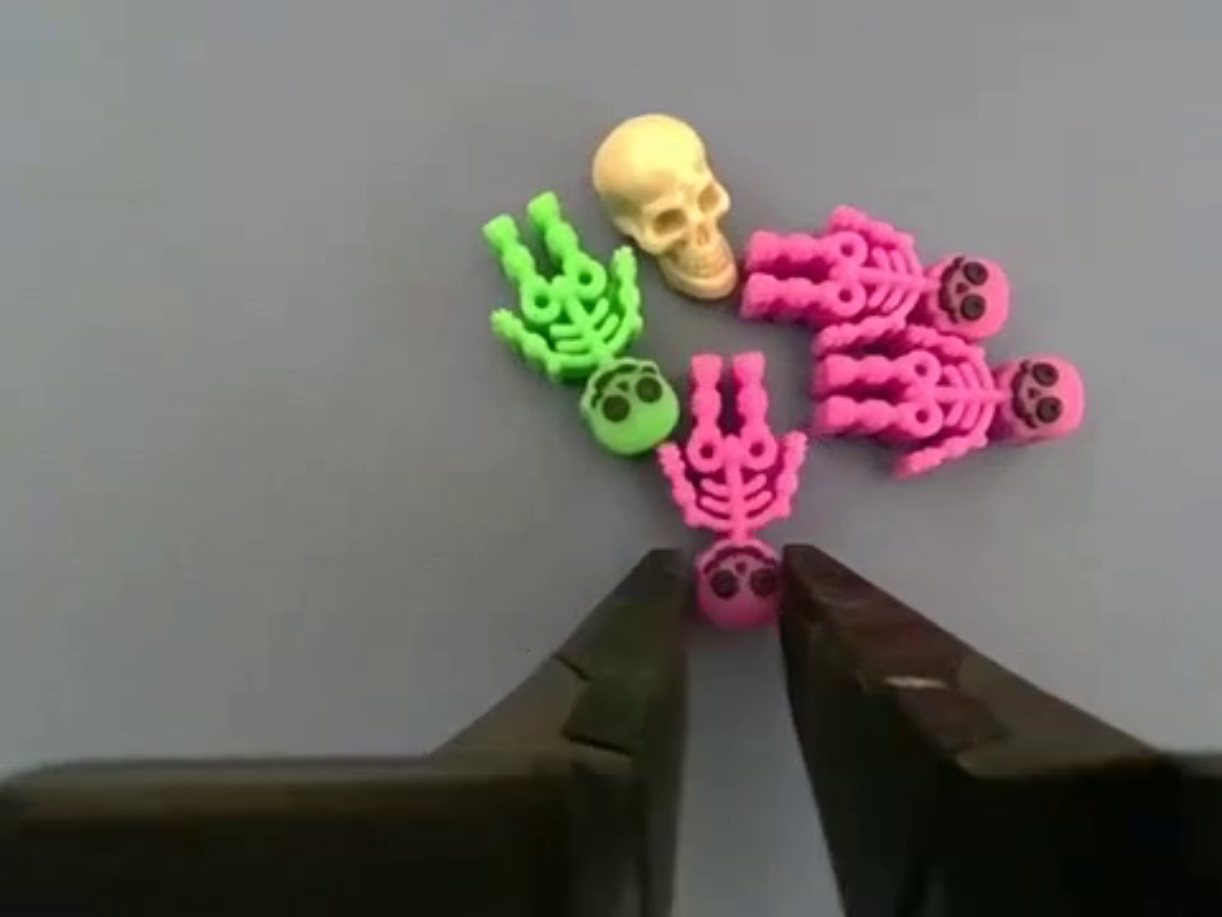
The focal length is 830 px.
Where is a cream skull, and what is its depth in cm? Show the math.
Pixel: (665, 174)
Opposite edges: (625, 120), (714, 298)
Span in pixels = sqrt((714 - 625)**2 + (298 - 120)**2) = 199 px
Actual span ~ 2.5 cm
Distance from the camera = focal length * actual span / span in pixels = 830 * 2.5 / 199 = 10.4 cm
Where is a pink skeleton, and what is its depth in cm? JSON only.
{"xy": [731, 480], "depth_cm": 10.8}
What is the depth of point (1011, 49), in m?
0.125
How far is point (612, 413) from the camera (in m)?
0.107
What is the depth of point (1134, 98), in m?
0.126
